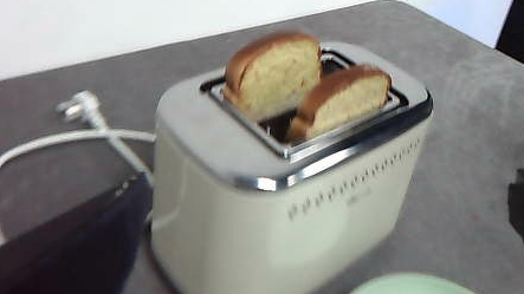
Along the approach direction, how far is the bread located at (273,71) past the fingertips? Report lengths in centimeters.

33.4 centimeters

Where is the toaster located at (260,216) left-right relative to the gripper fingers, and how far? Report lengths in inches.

left by 2.0 inches

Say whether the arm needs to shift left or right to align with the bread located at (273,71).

left

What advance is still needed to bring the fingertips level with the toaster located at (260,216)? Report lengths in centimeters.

21.9 centimeters

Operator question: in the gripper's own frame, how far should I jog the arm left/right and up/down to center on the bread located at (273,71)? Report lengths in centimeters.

left by 5.1 centimeters, then down by 8.7 centimeters

